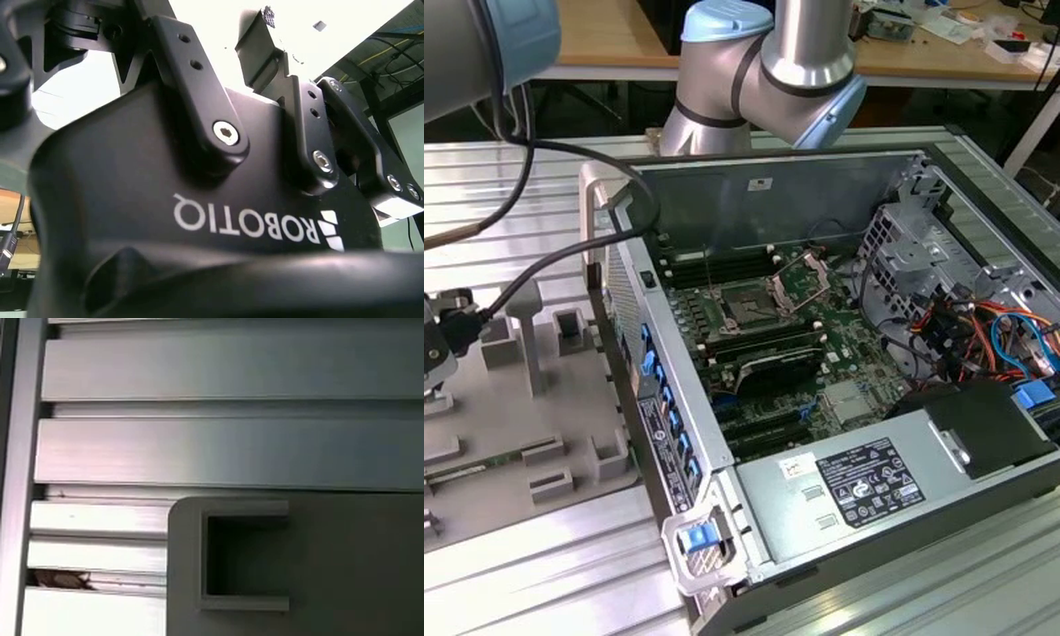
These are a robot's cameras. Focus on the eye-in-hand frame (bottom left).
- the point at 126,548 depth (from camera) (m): 0.236
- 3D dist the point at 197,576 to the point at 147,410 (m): 0.091
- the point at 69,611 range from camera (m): 0.231
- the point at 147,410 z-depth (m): 0.251
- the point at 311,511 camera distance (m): 0.227
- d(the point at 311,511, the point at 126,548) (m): 0.079
